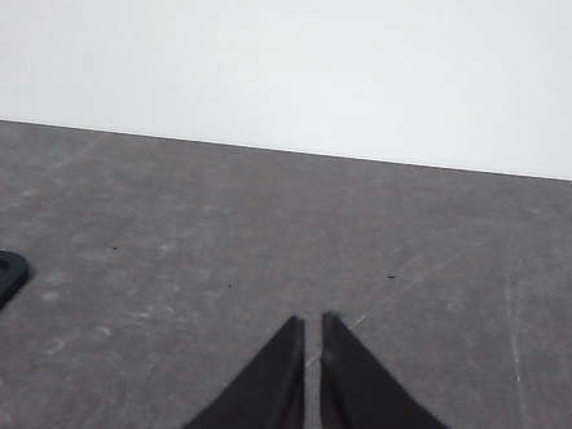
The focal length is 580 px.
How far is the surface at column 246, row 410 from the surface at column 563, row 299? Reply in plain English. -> The estimated distance from the surface at column 563, row 299 to the surface at column 246, row 410 is 44.9 cm.
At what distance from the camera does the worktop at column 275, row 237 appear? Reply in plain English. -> The worktop at column 275, row 237 lies at roughly 52.4 cm from the camera.
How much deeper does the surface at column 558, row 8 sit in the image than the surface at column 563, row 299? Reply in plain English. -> The distance from the camera to the surface at column 558, row 8 minus the distance to the surface at column 563, row 299 comes out to 16.9 cm.
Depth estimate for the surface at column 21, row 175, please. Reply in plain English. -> Measured from the camera, the surface at column 21, row 175 is 60.3 cm away.
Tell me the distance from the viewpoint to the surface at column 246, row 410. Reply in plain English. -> The surface at column 246, row 410 lies at roughly 8.6 cm from the camera.
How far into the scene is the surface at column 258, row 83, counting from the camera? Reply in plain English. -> The distance between the lens and the surface at column 258, row 83 is 70.4 cm.
